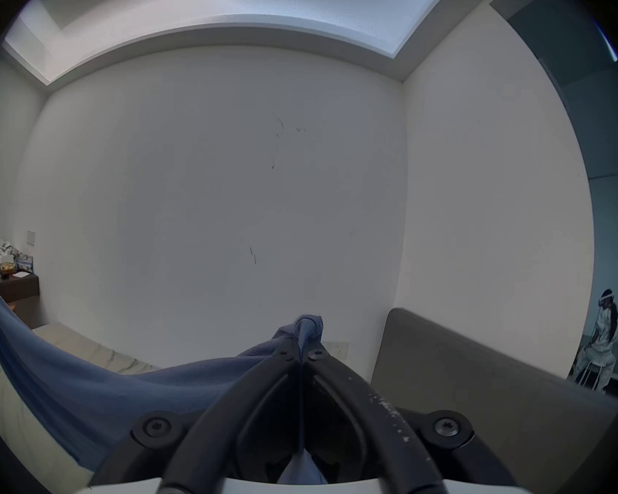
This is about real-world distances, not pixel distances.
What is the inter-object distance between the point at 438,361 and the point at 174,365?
43.36 inches

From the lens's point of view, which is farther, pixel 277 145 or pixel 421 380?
pixel 277 145

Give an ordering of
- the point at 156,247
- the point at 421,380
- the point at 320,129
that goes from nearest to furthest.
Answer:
the point at 421,380, the point at 156,247, the point at 320,129

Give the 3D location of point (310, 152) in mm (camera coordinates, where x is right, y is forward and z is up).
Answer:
(9, 875, 425)

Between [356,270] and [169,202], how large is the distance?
887 mm

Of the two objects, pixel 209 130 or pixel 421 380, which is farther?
pixel 209 130

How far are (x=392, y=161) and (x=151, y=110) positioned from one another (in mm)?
1294

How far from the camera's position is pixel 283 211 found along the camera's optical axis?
2.798 ft

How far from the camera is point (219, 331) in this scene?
0.80 meters

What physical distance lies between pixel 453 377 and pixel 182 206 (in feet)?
3.80

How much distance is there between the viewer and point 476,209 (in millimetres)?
538

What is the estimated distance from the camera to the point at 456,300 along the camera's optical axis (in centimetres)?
57.8

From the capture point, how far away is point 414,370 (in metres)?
0.61

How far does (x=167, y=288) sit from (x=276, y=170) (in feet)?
2.30

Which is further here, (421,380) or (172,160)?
(172,160)

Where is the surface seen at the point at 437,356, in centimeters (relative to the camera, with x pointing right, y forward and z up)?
(41.3, 52.6, -34.6)

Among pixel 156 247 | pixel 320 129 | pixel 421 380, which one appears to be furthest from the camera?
pixel 320 129

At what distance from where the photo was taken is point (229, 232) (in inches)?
32.06

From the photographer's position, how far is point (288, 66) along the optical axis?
85.9cm

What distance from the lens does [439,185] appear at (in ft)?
2.39

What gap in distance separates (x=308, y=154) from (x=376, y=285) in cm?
67.0

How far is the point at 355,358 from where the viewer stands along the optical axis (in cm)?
90.9

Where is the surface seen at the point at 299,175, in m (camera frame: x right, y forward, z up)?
(-0.039, 0.866, 0.310)
